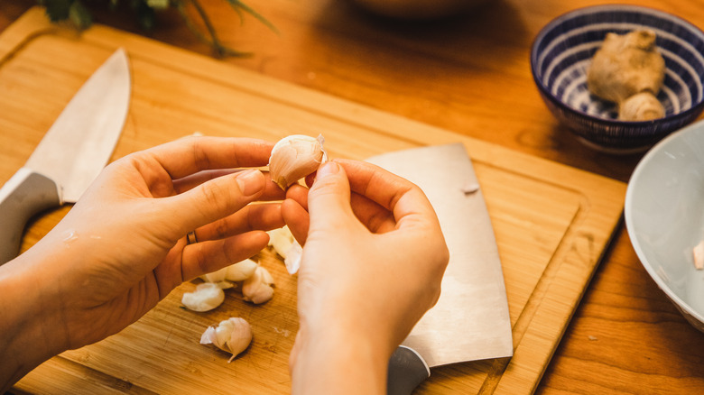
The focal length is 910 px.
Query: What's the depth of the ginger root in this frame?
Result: About 557 millimeters
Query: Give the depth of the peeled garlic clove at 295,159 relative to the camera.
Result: About 477 millimeters
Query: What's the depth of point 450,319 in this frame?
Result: About 488 millimeters
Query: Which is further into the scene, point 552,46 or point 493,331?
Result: Point 552,46
